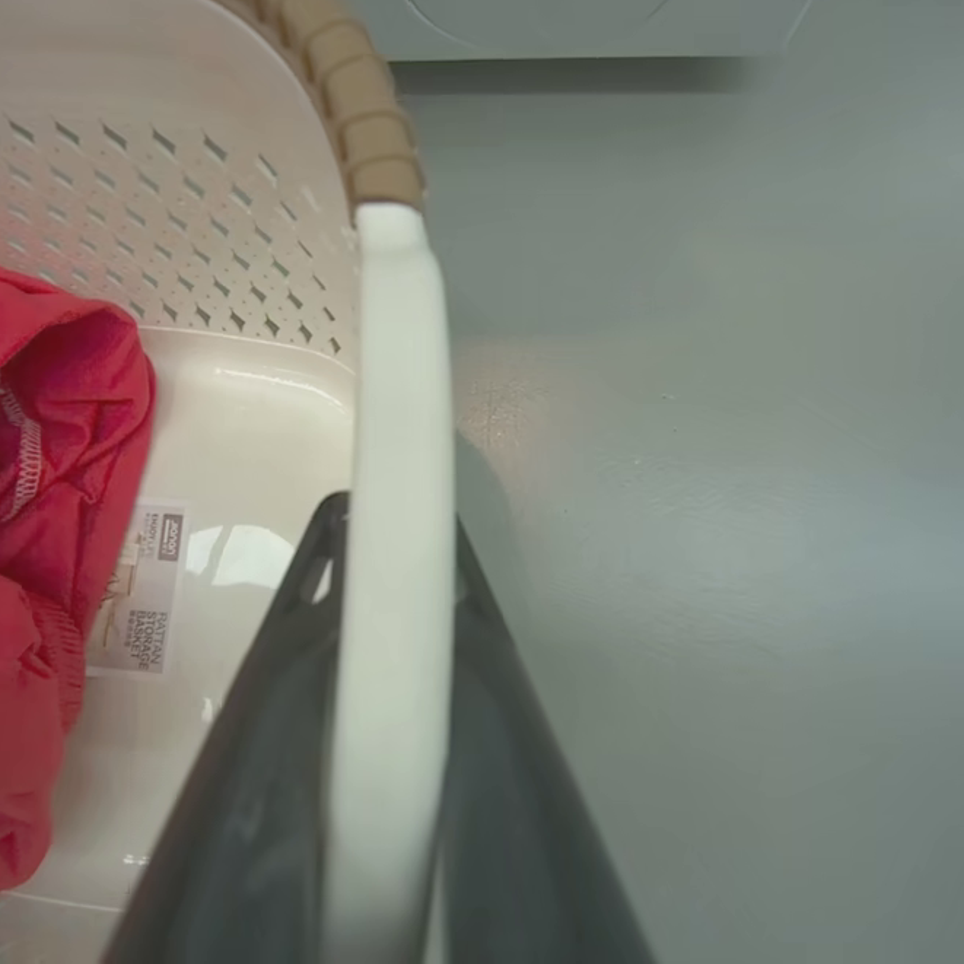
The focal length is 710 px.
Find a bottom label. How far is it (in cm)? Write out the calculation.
Pixel: (143, 591)
Endpoints: (124, 673), (150, 503)
Size in pixels = sqrt((150 - 124)**2 + (673 - 503)**2) = 172 px
Actual size ~ 5.3 cm
Distance = focal length * actual size / size in pixels = 710 * 5.3 / 172 = 21.9 cm
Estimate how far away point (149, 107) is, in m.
0.160
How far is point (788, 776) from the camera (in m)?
0.198
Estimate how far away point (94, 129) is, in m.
0.169
